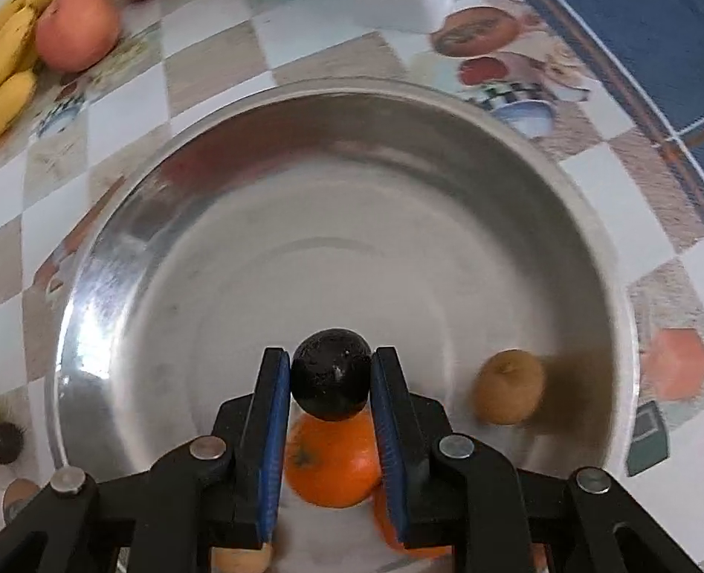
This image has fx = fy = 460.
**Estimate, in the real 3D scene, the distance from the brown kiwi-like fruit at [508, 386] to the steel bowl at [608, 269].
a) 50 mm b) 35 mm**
a) 50 mm

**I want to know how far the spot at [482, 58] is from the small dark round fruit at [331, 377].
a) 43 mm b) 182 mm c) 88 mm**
b) 182 mm

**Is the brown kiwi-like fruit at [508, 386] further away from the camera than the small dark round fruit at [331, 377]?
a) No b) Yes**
b) Yes

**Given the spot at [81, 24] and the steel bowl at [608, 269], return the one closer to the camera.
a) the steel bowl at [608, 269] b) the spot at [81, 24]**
a) the steel bowl at [608, 269]

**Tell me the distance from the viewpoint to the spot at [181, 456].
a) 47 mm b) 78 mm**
b) 78 mm

